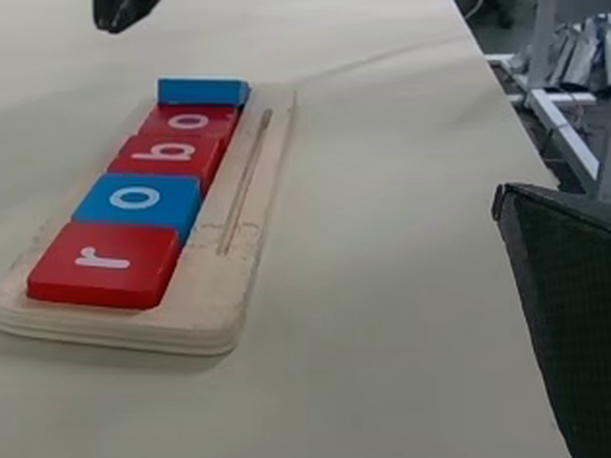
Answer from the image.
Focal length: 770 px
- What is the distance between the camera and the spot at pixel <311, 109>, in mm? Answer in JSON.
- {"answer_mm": 306}
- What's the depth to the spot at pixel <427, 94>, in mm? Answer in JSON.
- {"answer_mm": 324}
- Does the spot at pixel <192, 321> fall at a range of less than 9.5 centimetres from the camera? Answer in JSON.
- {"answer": false}
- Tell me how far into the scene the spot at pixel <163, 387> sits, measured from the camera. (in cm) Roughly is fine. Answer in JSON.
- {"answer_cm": 17}
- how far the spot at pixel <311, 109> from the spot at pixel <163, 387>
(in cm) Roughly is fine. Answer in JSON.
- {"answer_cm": 17}
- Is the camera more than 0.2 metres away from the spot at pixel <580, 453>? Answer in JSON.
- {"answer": false}
